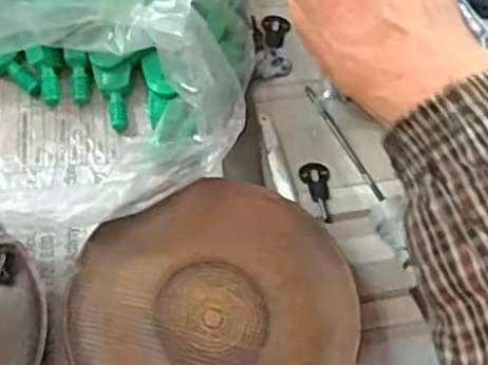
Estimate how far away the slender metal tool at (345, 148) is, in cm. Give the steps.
Edge pixels: (307, 86), (383, 201)
Real size parallel to the image plane ≈ 6.6 cm
Apparent size = √((383 - 307)² + (201 - 86)²) = 138 px
Focal length ≈ 750 px
Distance = focal length × real size / apparent size = 750 × 6.6 / 138 = 35.9 cm
